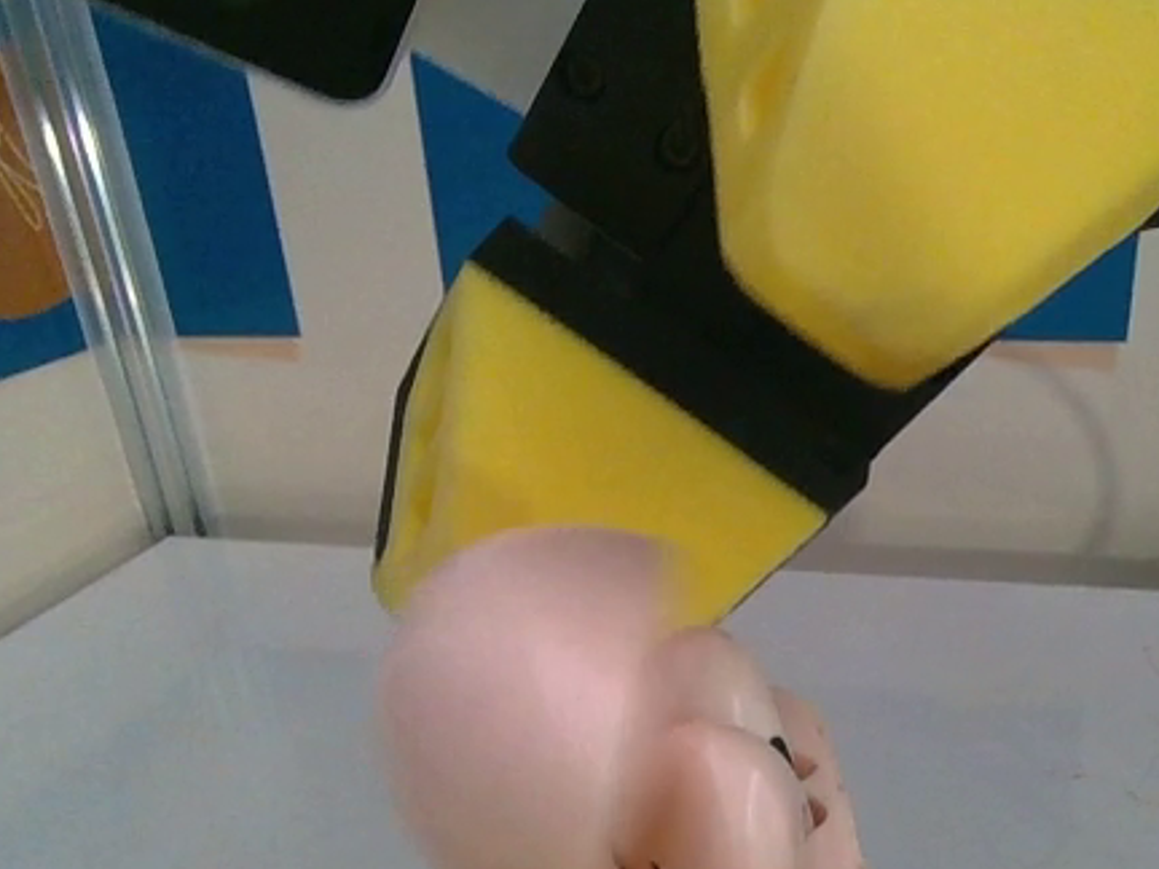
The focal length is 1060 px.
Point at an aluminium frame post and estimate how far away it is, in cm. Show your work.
Position in the image: (108, 250)
Edge pixels: (57, 240), (144, 213)
Size in the image = sqrt((144 - 57)**2 + (240 - 213)**2) = 91 px
Actual size ~ 5.6 cm
Distance from the camera = focal length * actual size / size in the image = 1060 * 5.6 / 91 = 65.2 cm
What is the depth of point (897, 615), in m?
0.578
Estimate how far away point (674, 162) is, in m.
0.137
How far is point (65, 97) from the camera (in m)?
0.653
